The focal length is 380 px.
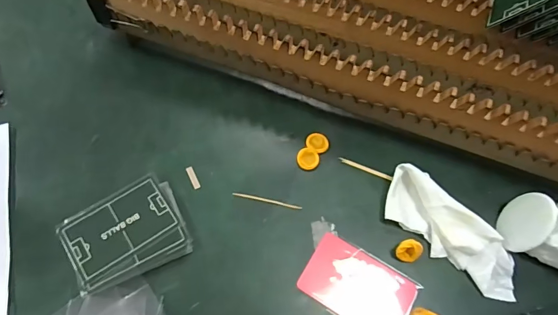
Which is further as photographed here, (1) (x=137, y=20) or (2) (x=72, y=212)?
(1) (x=137, y=20)

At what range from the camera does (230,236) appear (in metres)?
0.328

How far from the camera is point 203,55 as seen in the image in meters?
0.376

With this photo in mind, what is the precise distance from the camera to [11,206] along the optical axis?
32.6 centimetres

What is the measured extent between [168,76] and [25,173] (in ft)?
0.510

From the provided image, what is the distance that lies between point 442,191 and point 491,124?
6.7 cm

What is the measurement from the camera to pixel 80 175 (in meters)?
0.341

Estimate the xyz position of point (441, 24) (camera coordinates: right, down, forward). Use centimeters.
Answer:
(15.8, -12.9, 37.5)

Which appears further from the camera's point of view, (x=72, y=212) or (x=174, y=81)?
(x=174, y=81)

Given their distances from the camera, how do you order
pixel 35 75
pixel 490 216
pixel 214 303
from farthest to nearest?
pixel 35 75
pixel 490 216
pixel 214 303

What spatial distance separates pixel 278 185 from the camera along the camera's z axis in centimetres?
34.9

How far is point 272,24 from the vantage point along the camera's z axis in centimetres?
37.9

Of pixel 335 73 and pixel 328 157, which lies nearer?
pixel 335 73

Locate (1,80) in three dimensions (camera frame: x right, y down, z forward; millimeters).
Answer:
(-275, -76, 381)

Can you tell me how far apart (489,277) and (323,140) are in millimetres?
180

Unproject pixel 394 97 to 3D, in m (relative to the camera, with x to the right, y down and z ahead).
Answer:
(0.098, -0.051, 0.327)

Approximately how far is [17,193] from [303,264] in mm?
253

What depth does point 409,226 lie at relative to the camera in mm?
333

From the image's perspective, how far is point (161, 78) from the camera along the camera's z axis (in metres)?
0.387

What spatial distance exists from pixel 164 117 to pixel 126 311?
0.561 feet

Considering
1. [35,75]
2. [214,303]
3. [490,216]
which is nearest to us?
[214,303]

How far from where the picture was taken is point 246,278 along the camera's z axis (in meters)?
0.314

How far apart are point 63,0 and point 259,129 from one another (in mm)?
272
